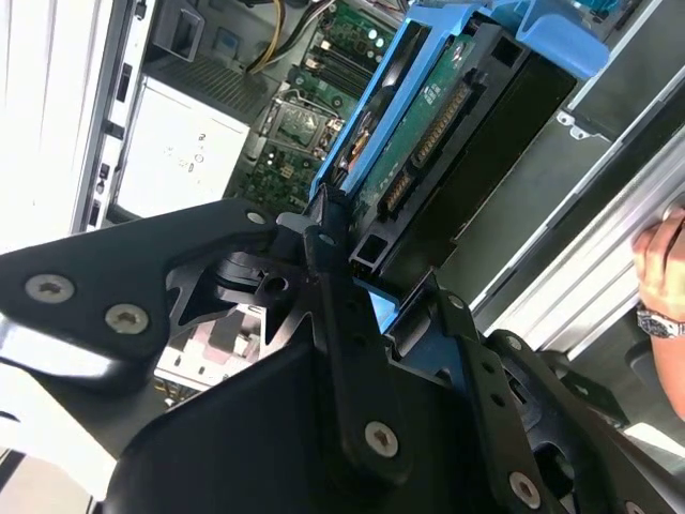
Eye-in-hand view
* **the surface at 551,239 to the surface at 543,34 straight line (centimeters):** 27
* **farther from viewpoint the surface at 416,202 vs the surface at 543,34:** surface at 416,202
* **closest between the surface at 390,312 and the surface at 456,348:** surface at 456,348
